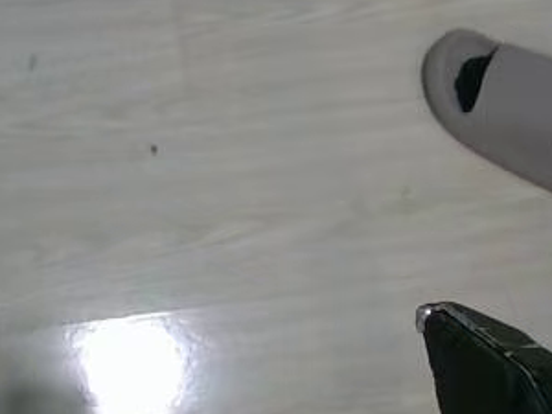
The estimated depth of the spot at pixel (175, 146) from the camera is 76.2 cm.
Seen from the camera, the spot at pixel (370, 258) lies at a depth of 77.9 cm.
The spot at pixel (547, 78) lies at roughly 79.8 cm from the camera.
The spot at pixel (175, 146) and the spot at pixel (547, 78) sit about 37.7 cm from each other.
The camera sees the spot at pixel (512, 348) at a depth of 9.5 cm.
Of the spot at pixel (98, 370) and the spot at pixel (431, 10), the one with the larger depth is the spot at pixel (431, 10).
